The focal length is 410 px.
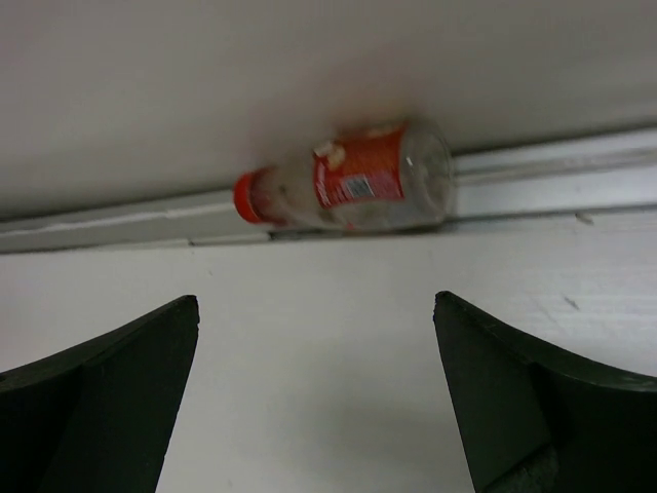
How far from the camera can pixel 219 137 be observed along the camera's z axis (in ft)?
0.889

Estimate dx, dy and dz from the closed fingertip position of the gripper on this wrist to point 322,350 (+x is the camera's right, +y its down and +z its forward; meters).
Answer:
(0.000, 0.043, 0.100)

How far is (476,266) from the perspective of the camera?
216 millimetres

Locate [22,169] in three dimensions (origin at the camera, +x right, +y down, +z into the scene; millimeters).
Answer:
(-291, -75, 379)

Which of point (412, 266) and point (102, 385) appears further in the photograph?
point (412, 266)

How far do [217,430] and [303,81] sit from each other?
22.9 centimetres

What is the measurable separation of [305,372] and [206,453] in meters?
0.096

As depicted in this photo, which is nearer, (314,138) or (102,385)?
(102,385)

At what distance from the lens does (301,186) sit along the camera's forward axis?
0.238 meters

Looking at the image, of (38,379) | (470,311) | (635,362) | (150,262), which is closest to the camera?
(38,379)

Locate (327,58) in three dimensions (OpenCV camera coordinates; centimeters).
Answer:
(-0.1, -8.7, 18.3)

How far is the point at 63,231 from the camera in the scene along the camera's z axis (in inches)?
18.33

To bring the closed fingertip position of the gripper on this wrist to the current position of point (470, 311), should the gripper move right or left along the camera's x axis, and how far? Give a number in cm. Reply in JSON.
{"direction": "right", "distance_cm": 4.6}

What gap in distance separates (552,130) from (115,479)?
244 mm

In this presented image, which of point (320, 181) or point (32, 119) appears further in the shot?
point (32, 119)

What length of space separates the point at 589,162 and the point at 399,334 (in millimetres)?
136

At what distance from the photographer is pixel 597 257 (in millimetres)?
189

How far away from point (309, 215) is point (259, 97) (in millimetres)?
72

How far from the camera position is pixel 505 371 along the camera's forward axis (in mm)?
89

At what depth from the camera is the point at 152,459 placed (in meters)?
0.109

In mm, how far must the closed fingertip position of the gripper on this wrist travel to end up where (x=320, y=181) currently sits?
98

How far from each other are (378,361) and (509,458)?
145mm

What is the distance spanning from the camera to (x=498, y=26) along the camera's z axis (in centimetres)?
15.4

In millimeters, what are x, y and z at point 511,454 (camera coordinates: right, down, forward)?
(39, 44, 86)

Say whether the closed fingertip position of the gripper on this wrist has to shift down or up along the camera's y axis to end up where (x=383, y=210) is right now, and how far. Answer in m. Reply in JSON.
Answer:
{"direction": "up", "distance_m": 0.040}

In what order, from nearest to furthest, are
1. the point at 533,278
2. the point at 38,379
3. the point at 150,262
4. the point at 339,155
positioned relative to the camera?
the point at 38,379 → the point at 533,278 → the point at 339,155 → the point at 150,262

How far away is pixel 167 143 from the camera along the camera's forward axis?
288 mm
